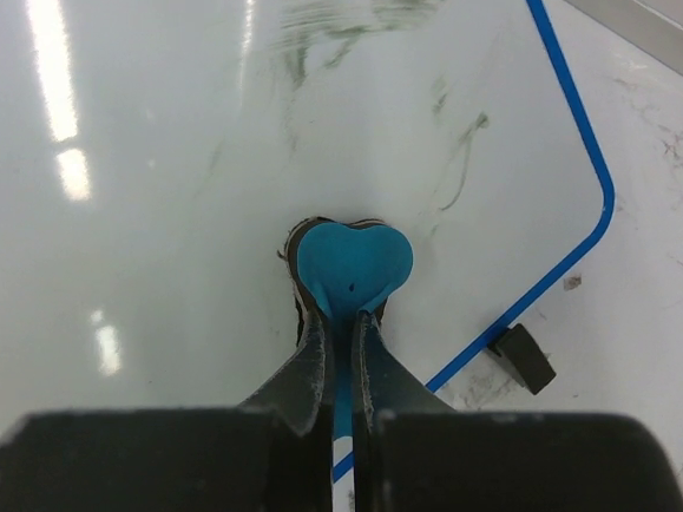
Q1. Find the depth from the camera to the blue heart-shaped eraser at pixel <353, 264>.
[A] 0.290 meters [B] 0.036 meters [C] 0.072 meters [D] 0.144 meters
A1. [D]

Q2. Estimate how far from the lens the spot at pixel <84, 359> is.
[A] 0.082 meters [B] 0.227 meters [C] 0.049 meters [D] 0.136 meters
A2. [B]

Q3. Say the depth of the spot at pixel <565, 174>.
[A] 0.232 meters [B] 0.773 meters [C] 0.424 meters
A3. [A]

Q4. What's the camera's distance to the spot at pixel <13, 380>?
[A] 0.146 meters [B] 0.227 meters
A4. [B]

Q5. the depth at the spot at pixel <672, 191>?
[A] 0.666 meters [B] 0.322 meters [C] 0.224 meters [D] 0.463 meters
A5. [C]

